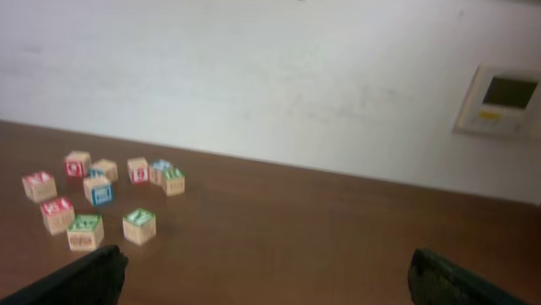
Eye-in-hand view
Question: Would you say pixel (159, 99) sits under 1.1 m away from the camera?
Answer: yep

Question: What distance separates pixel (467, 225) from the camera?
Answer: Looks like 0.544 m.

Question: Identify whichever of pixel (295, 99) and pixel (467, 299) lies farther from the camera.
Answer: Pixel (295, 99) is further.

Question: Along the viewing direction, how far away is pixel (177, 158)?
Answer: It's about 0.623 m away.

